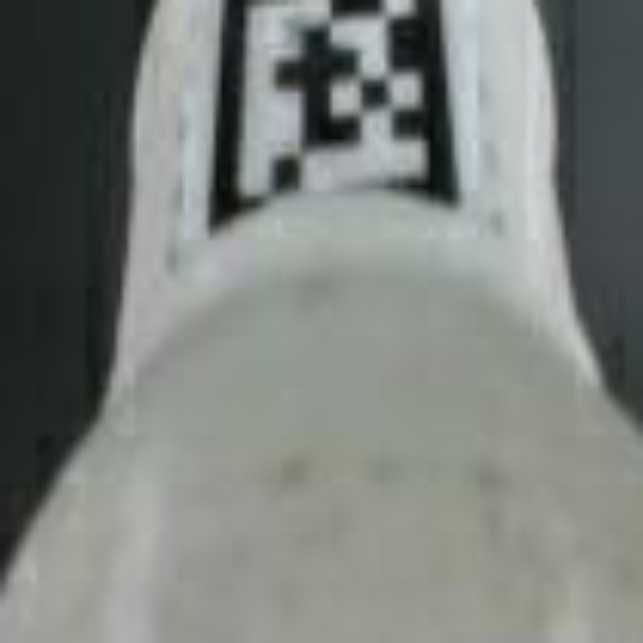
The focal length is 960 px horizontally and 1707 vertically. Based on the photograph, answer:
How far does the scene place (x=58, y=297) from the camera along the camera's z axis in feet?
0.743

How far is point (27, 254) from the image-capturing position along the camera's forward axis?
0.739 ft

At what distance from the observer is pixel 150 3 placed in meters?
0.223

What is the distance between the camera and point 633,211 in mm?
232

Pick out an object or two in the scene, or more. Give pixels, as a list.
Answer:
- bulb (333,462)

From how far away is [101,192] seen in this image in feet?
0.739

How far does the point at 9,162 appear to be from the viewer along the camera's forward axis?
224 mm

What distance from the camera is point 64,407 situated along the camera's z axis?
0.228 meters

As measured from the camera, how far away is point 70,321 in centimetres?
22.7
